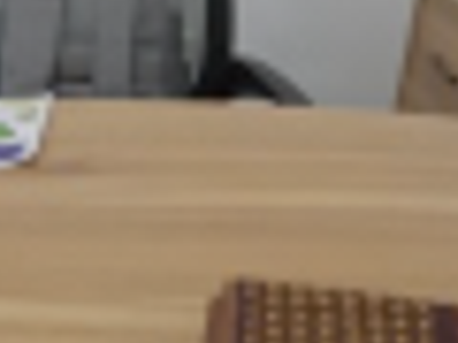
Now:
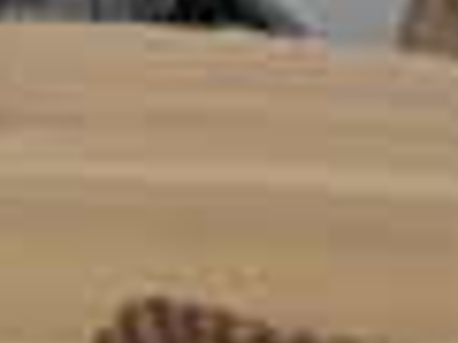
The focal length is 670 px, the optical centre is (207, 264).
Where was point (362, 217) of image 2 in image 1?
[335, 222]
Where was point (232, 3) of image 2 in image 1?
[247, 78]
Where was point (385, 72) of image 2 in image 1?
[362, 127]
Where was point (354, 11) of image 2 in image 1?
[353, 78]
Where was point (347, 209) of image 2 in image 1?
[325, 218]
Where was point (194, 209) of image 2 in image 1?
[225, 220]
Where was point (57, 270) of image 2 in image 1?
[142, 255]
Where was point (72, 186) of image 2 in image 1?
[145, 209]
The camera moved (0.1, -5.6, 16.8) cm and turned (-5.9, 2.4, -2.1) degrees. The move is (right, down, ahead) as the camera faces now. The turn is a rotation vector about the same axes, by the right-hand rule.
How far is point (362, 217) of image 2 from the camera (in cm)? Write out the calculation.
Same point in image 1: (335, 222)
Lens distortion: small
Corrected for the turn = (335, 222) rotated by (5.9, -2.4, 2.1) degrees = (310, 157)
Shift in y = 157 - 217 = -60 px
Pixels from centre = 157 - 264 = -107 px
Depth = (focal length × move down - pixels from centre × move ahead) / shift = (670 × (-5.6) - (-107) × 16.8) / (-60) = (-3752 - (-1797.6)) / (-60) = -1954.4 / (-60) = 32.6 cm
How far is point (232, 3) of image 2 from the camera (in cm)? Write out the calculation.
Same point in image 1: (247, 78)
Lens distortion: too large to triangulate
Depth ≈ 89.9 cm
